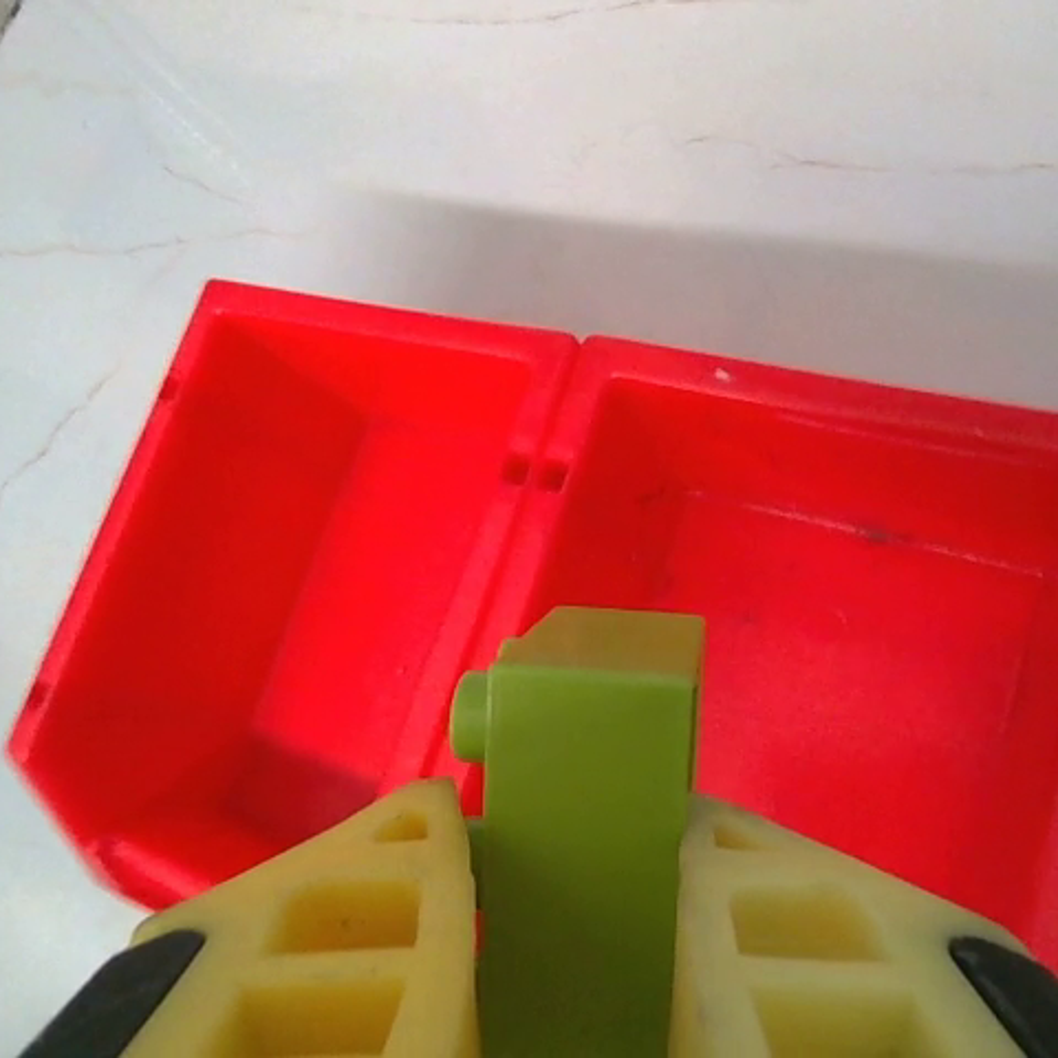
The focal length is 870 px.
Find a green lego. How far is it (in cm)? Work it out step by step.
Position in the image: (580, 721)
Opposite edges: (479, 829), (679, 841)
Size in pixels = sqrt((679 - 479)^2 + (841 - 829)^2) = 200 px
Physical size: about 1.8 cm
Distance from the camera = focal length * physical size / size in pixels = 870 * 1.8 / 200 = 7.8 cm
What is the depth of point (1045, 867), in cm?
14.3
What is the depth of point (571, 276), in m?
0.301
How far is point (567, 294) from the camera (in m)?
0.299
